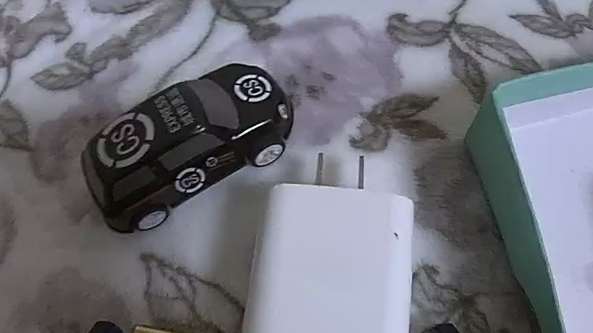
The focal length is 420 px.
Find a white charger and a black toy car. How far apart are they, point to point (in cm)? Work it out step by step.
White charger: pixel (332, 269), depth ≈ 10.0 cm
Black toy car: pixel (196, 132), depth ≈ 11.7 cm
Difference across the image ≈ 5.1 cm
Depth difference = 11.7 − 10.0 = 1.7 cm
Total distance = √(difference across the image² + depth difference²) = √(5.1² + 1.7²) = 5.4 cm
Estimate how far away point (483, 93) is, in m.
0.136
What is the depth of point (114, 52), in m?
0.161
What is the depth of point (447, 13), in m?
0.149
